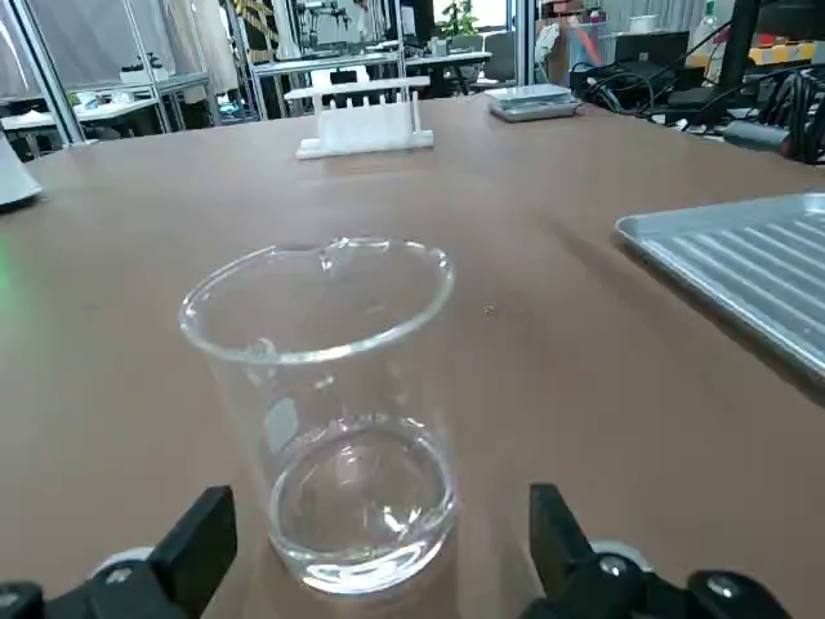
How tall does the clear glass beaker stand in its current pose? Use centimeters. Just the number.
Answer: 9.5
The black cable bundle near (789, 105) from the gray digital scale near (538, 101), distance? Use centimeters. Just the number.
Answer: 43.1
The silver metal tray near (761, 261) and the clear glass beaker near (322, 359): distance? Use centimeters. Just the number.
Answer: 32.6
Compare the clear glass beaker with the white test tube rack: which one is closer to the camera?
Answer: clear glass beaker
